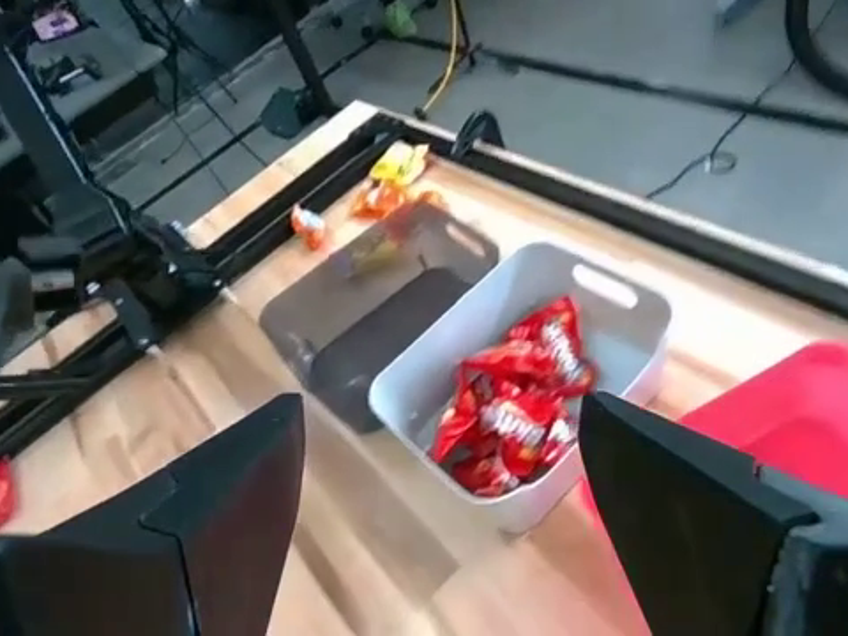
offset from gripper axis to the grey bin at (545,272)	right 11.2cm; down 7.6cm
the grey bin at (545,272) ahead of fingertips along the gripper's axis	36.4cm
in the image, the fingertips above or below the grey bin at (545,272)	below
